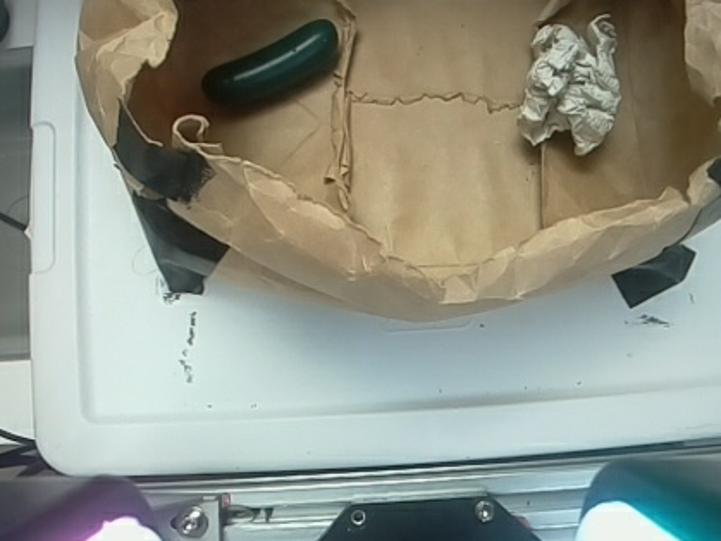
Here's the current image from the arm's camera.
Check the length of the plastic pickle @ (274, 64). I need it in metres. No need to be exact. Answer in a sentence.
In the real world, the longest dimension of the plastic pickle @ (274, 64) is about 0.07 metres.
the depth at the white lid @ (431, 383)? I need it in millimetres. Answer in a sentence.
From the viewpoint of this photo, the white lid @ (431, 383) is 286 millimetres away.
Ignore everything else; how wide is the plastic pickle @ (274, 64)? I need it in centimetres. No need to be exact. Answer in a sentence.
Measured across, the plastic pickle @ (274, 64) comes to 3 centimetres.
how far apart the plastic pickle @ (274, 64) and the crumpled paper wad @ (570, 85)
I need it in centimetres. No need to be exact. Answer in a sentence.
As the crow flies, the plastic pickle @ (274, 64) to the crumpled paper wad @ (570, 85) is 15 centimetres.
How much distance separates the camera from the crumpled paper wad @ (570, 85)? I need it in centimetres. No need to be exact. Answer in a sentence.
Along the camera's viewing axis, the crumpled paper wad @ (570, 85) is 26 centimetres out.
